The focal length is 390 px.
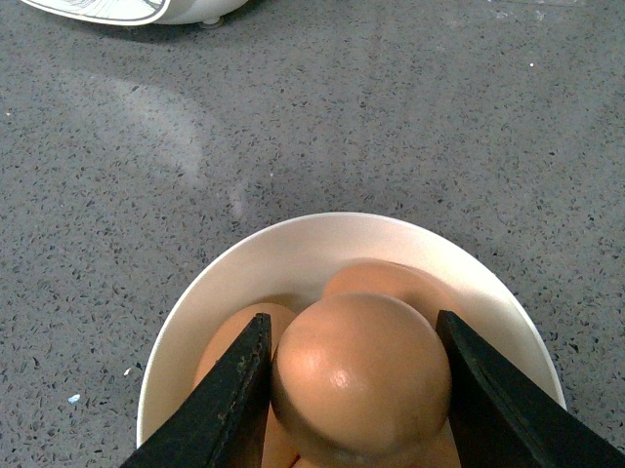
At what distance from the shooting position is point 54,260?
184 mm

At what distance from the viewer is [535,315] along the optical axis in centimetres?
16.3

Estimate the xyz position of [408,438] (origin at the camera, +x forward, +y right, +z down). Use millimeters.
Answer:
(73, 18, 38)

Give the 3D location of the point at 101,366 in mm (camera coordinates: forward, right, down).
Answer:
(158, -87, 52)

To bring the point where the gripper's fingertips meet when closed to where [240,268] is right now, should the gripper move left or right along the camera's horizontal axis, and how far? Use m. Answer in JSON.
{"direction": "left", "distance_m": 0.032}

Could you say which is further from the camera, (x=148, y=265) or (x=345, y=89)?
(x=345, y=89)

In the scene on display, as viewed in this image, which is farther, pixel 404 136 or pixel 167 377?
pixel 404 136

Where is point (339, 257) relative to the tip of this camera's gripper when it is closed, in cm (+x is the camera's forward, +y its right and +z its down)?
(3.8, 0.1, -1.6)

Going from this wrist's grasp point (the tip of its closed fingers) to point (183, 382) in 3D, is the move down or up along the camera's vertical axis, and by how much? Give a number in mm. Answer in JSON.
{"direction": "down", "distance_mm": 21}

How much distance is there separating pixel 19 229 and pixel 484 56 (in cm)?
28.9

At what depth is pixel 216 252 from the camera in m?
0.182

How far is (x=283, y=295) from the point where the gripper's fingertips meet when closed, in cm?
4.2

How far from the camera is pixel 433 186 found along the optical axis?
198 millimetres

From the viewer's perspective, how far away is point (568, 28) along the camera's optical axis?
26.1 cm

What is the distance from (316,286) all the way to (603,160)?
174 millimetres

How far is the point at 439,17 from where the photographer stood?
27.3cm

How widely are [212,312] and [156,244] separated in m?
0.076

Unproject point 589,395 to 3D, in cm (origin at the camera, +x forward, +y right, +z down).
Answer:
(14.7, 10.5, 6.0)

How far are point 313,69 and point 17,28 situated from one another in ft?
0.742

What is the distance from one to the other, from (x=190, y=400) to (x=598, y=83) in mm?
283

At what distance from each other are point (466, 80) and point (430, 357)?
21.3 centimetres

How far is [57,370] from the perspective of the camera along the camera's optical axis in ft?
0.519

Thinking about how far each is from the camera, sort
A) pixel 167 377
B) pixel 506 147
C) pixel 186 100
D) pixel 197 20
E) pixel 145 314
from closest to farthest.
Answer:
pixel 167 377 → pixel 145 314 → pixel 506 147 → pixel 186 100 → pixel 197 20

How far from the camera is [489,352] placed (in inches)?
3.21

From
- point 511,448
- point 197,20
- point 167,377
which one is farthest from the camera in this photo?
point 197,20

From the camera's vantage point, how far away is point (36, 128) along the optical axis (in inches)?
9.07

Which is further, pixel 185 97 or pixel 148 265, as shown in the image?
pixel 185 97
